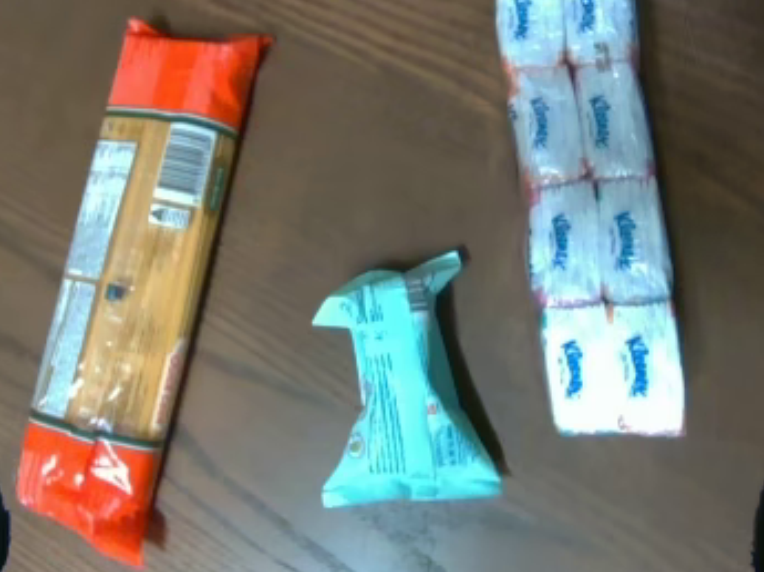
> The orange pasta packet at column 164, row 151: how wide in centimetres?
8
> How long is the orange pasta packet at column 164, row 151 from one end to the other in centimetres?
28
> depth from camera for the teal packet at column 415, row 455
Report lengths in centimetres.
34
